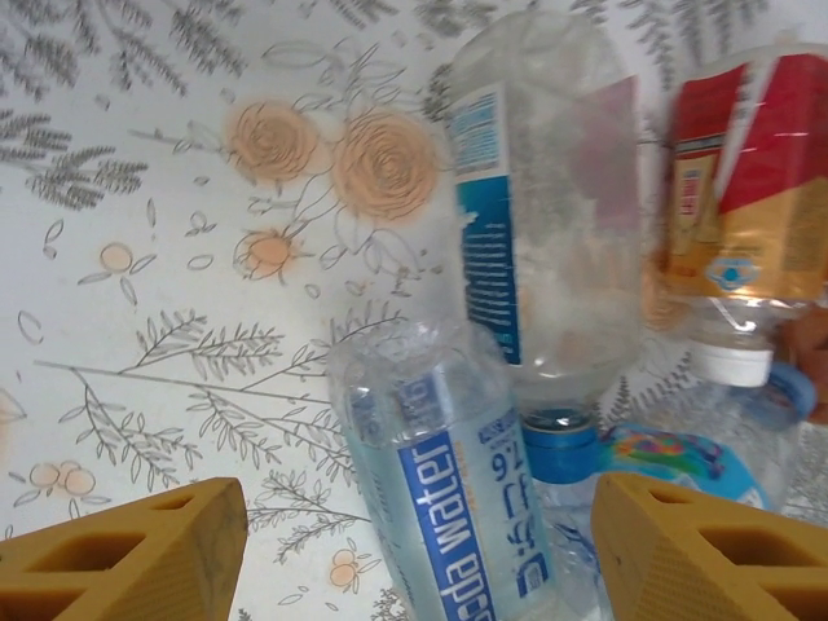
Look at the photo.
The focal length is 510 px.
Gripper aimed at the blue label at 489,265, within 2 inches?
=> yes
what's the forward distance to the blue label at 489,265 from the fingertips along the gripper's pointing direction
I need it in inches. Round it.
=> 4 inches
